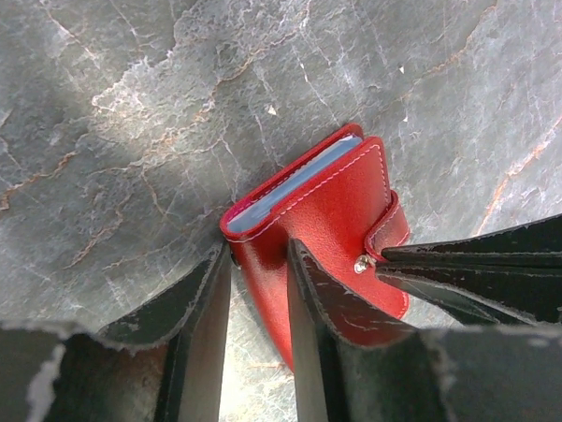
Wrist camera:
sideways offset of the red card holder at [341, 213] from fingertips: Right by 3.4 cm.
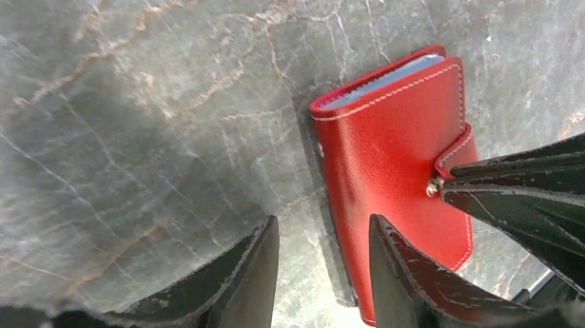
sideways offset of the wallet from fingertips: Right by 2.6 cm.
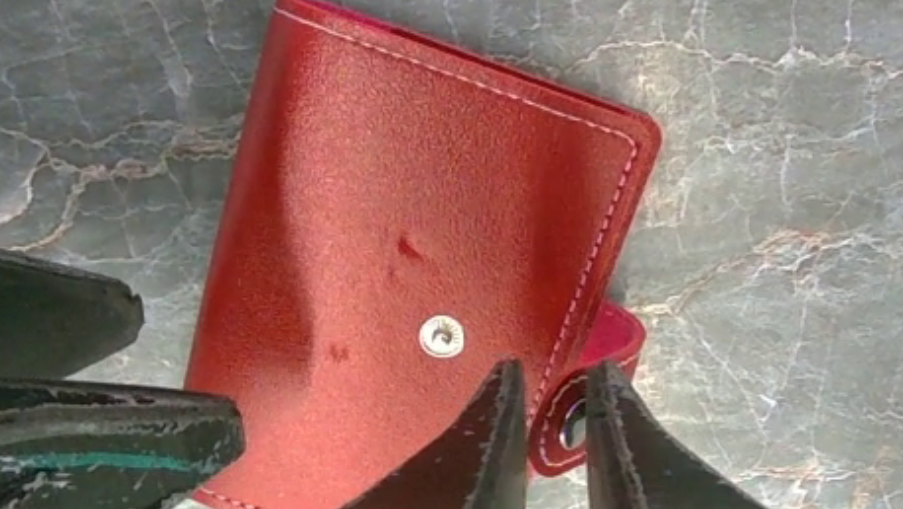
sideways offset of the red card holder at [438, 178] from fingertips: Left by 2.2 cm.
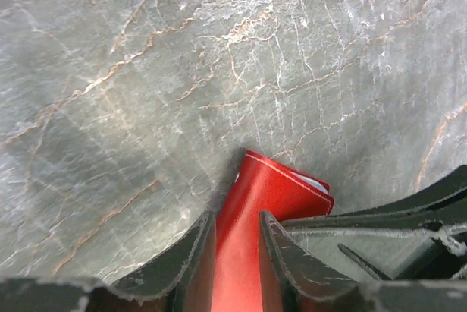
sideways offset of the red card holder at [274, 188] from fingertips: Right by 2.0 cm.
